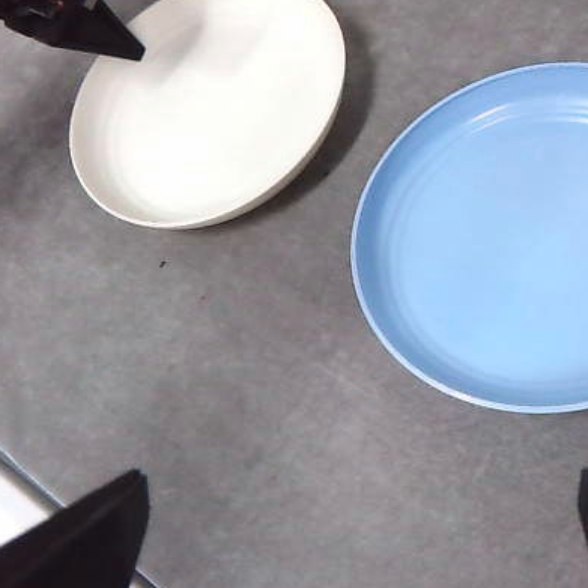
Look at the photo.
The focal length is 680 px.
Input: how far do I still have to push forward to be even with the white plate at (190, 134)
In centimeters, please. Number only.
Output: 38.4
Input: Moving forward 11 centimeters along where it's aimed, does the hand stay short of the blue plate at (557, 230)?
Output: Yes.
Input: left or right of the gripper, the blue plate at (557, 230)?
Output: right
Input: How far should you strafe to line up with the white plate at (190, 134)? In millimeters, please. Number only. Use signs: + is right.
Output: -120
